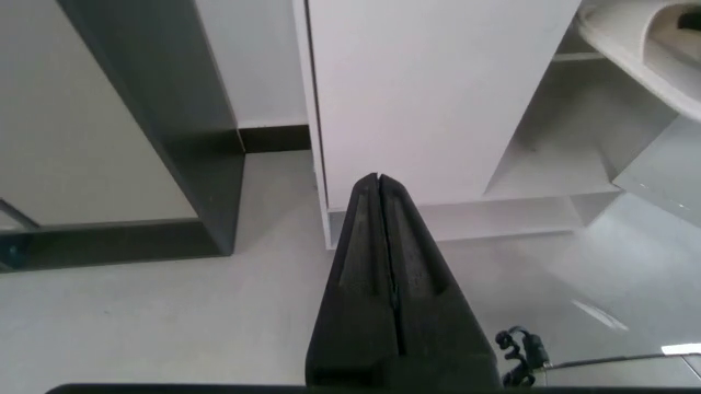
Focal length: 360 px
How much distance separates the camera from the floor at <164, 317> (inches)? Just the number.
23.1
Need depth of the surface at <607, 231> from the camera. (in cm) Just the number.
66.9
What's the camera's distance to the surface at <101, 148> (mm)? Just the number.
398
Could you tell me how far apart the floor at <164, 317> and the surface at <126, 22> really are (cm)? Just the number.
44.3
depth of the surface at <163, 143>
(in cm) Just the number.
41.0
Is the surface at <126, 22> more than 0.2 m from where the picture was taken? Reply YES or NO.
YES.
